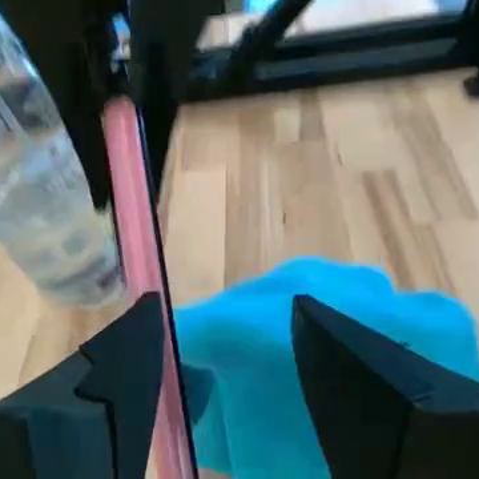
Along the line the hand is pointing, how far ahead of the fingertips does the spray bottle at pixel column 3, row 159 lie, in millimetres? Tell me briefly.
Estimated 112 mm.
You're trying to reach the spray bottle at pixel column 3, row 159. Move left or right? Tell me briefly.
Going by the photo, left.
